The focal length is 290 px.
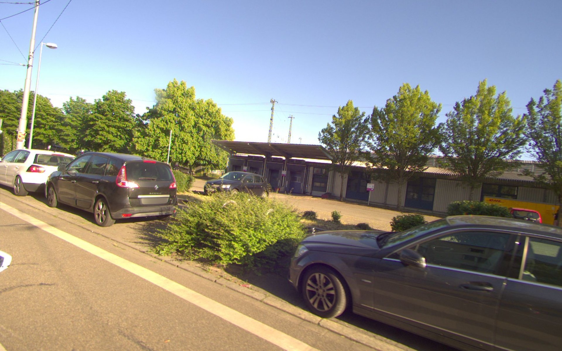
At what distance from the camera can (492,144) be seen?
62.7 feet

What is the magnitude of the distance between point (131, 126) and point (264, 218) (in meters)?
47.4

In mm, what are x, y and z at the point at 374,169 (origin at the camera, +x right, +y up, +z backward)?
(9552, 1360, -29829)

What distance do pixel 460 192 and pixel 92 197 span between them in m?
27.9

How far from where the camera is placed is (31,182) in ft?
27.7

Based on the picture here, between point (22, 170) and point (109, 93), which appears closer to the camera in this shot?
point (22, 170)

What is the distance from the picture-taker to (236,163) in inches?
1528

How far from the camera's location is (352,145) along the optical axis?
26.6m

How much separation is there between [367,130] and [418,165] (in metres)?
5.39

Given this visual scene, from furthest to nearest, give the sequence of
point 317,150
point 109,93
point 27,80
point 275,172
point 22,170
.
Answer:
point 109,93 > point 275,172 > point 317,150 > point 27,80 > point 22,170

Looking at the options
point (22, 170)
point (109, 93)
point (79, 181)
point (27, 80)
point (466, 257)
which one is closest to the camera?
point (466, 257)

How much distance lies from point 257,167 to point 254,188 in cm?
2230

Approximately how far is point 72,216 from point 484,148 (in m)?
22.1

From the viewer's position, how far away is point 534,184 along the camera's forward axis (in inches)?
913

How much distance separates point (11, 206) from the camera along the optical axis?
7525mm

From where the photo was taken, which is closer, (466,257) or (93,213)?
(466,257)

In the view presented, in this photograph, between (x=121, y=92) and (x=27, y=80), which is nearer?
(x=27, y=80)

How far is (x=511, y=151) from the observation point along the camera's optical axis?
20865 millimetres

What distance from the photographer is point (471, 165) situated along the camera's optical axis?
69.0 feet

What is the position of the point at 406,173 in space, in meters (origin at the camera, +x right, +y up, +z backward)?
(10.36, 0.79, -24.11)

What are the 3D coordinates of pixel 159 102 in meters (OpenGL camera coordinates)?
(-17.87, 11.32, -41.95)

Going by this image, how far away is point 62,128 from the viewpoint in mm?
47733

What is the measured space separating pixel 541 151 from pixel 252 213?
24.6 metres
